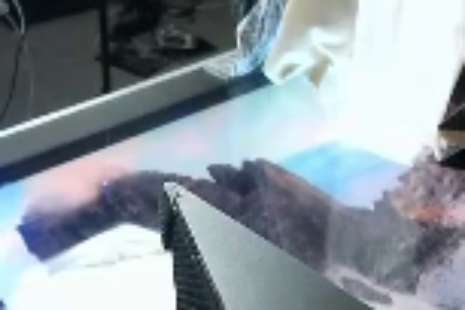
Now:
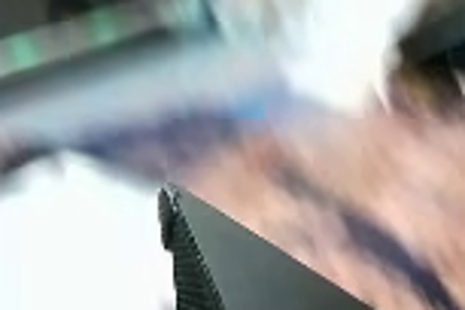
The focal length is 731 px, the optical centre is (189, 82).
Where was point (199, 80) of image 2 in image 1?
[253, 141]
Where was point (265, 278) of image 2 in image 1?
on the gripper
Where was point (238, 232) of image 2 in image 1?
on the gripper
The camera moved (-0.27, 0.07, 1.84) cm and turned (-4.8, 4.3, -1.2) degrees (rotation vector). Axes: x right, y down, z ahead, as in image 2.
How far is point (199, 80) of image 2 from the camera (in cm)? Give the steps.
Same point in image 1: (253, 141)
Lens distortion: small
Corrected for the turn = (253, 141) rotated by (4.8, -4.3, 1.2) degrees = (197, 80)
Parallax in x = 197 − 199 = -2 px, too small to triangulate
Depth ≈ 107.2 cm
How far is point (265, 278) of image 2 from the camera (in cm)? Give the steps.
Same point in image 1: it moves with the camera, so can't triangulate
Depth ≈ 11.4 cm
